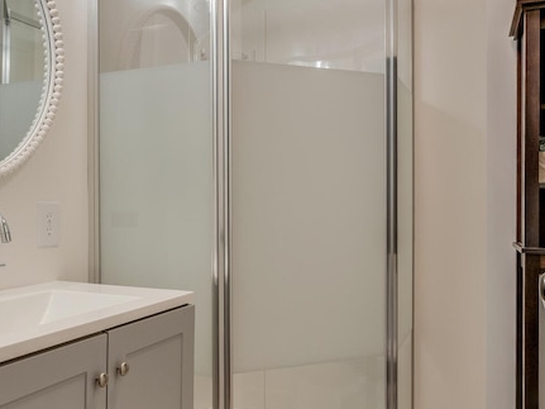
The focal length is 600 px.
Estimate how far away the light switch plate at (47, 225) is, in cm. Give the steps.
Edge pixels: (49, 202), (48, 248)
Actual span ≈ 14.7 cm
Apparent span = √((49 - 48)² + (248 - 202)²) = 46 px
Depth = focal length · actual span / apparent span = 600 · 14.7 / 46 = 191.7 cm
